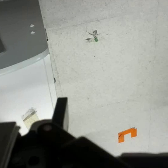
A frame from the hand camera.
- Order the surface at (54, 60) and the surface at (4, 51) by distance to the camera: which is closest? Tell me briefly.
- The surface at (4, 51) is closer.
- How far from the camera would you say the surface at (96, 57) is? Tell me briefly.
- Looks like 127 cm.
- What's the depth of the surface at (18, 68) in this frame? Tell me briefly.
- Roughly 28 cm.
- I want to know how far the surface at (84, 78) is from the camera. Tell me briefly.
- The camera is 133 cm from the surface at (84, 78).
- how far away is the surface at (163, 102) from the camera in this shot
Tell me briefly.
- I'd say 160 cm.
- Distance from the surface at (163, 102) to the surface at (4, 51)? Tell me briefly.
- Straight line: 148 cm.
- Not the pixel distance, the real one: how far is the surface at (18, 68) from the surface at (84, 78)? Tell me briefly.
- Estimated: 106 cm.
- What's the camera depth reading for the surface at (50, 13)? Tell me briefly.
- 108 cm or so.
